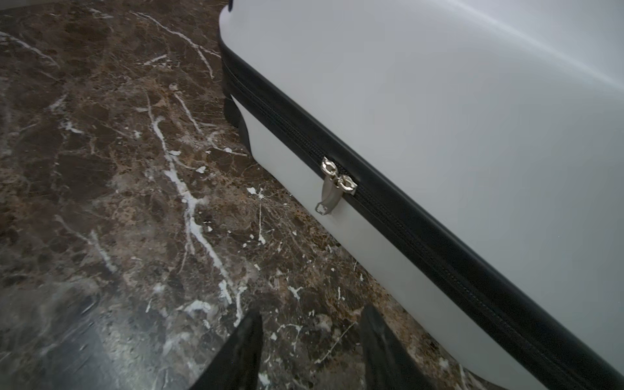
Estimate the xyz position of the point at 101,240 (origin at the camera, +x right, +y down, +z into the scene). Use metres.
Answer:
(-0.191, 0.040, 0.199)

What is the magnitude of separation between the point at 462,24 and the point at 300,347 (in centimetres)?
21.2

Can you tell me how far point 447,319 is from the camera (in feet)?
0.510

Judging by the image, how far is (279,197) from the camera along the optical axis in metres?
0.250

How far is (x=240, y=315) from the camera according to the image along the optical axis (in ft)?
0.609

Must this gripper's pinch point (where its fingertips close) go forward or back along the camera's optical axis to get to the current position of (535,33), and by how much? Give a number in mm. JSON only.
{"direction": "back", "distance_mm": 26}

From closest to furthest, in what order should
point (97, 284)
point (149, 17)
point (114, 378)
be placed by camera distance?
point (114, 378), point (97, 284), point (149, 17)

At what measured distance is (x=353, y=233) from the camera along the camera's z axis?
0.580 ft

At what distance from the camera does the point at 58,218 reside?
202 mm

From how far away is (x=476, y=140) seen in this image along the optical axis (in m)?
0.087

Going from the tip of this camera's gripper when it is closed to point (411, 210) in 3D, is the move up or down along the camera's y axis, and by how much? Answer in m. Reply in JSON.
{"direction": "up", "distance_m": 0.042}

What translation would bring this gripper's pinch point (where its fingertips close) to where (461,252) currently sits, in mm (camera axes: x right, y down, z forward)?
(75, -23, 14)

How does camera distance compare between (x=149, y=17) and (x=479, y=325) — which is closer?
(x=479, y=325)

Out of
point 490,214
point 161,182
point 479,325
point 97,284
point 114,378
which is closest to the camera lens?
point 490,214

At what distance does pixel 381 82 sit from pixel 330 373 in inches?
7.79

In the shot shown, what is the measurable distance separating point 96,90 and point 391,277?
41.3 cm

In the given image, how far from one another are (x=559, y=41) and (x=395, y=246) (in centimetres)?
11.0

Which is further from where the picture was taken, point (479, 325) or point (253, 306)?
point (253, 306)

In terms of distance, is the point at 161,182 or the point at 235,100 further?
the point at 161,182

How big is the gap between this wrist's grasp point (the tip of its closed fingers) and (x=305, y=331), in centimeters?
10.9

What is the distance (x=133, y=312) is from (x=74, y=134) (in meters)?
0.213

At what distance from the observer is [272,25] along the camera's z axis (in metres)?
0.125

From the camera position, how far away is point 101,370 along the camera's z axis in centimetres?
15.6

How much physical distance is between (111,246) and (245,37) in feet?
0.668

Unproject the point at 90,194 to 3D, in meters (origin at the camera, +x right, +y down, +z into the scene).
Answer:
(-0.221, 0.001, 0.218)

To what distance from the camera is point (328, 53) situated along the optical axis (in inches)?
4.37

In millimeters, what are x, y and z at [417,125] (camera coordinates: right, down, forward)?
(48, -28, 98)
